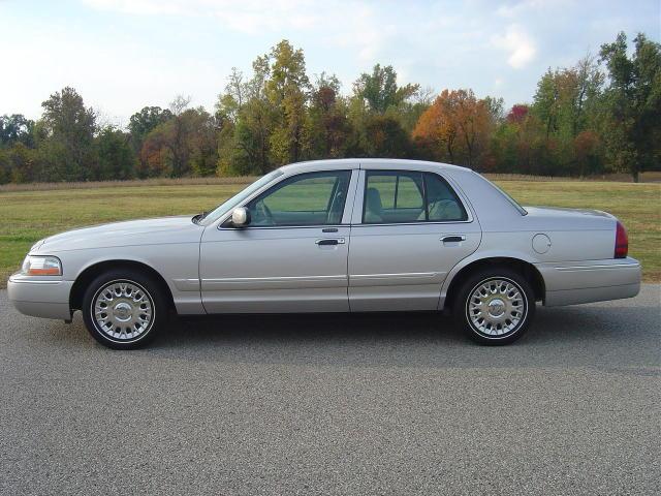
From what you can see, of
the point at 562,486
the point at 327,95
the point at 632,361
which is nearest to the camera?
the point at 562,486

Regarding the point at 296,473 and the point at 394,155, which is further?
the point at 394,155

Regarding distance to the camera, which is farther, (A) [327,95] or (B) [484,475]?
(A) [327,95]

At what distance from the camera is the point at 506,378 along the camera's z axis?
16.1 ft

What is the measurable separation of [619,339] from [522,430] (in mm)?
2551

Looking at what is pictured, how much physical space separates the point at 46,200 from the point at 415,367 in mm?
32027

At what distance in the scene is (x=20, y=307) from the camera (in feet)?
18.8

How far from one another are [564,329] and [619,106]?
68.2m

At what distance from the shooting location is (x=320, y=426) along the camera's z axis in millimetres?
4016

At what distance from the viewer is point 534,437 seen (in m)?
3.84

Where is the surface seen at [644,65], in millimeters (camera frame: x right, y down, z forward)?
(31661, -18352, 66250)

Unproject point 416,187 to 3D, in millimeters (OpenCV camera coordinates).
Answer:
(774, -542, 5906)

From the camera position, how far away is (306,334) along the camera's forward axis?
6.22 meters

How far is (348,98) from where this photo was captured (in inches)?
3066

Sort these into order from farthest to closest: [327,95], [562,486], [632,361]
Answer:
[327,95] → [632,361] → [562,486]

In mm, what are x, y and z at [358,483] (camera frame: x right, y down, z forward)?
(143, 1179, 3303)

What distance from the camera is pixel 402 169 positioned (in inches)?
234

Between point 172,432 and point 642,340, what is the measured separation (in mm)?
4286

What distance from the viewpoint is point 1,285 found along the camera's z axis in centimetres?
864

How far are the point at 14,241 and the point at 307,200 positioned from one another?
10840 mm

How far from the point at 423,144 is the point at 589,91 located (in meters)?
21.7

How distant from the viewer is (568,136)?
76.4 metres
